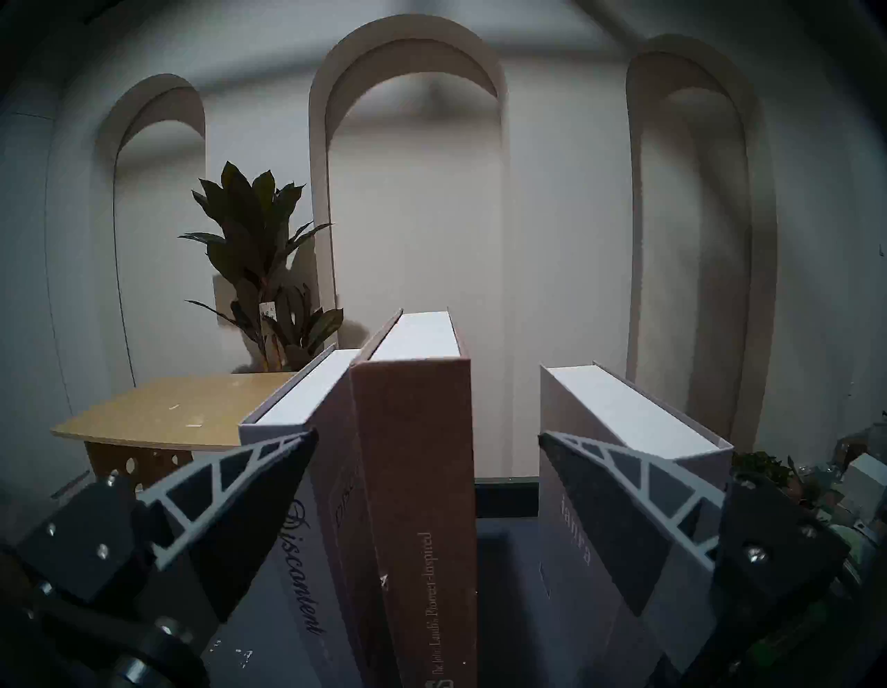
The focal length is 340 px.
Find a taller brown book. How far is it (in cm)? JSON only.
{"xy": [411, 373], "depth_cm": 11.2}
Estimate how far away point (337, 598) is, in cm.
15.6
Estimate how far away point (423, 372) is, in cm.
11.1
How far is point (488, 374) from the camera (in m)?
1.612
